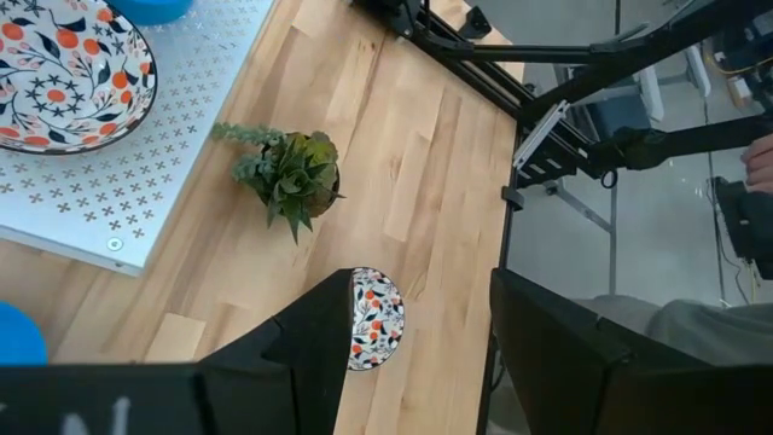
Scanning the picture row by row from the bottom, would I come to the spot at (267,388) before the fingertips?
Yes.
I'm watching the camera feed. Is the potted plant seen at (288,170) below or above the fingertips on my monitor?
In the image, the potted plant seen at (288,170) is above the fingertips.
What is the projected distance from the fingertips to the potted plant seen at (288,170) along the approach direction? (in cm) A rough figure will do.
Looks like 31 cm.
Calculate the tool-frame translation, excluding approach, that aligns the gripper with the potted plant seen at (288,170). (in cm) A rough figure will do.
Shift 12 cm left and 4 cm down.
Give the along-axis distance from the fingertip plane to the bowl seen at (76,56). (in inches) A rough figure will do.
Something like 8 in.
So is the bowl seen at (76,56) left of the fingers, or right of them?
Going by the photo, left.
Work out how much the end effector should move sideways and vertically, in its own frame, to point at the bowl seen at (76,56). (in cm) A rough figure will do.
It's 24 cm left and 7 cm up in the gripper's frame.
